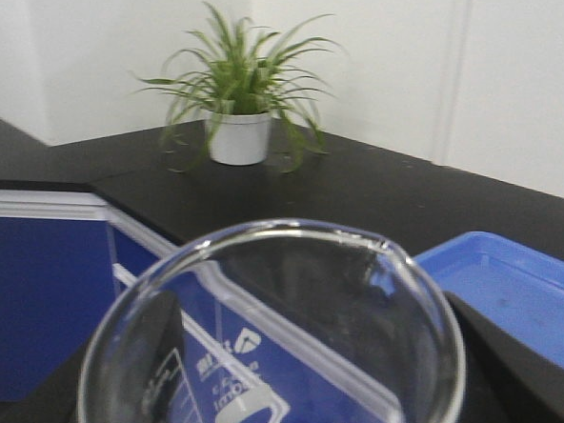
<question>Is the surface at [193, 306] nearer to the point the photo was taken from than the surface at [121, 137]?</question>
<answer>Yep</answer>
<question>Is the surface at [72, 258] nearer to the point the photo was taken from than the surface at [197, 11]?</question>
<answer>Yep</answer>
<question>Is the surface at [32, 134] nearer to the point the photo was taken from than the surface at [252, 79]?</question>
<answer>Nope</answer>
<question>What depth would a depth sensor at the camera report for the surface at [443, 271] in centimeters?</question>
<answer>74.7</answer>
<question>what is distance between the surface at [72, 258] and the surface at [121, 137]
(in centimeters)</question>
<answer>37.8</answer>
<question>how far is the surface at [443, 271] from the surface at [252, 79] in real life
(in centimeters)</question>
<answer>62.3</answer>
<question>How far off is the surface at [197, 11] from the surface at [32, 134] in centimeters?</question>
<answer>59.0</answer>
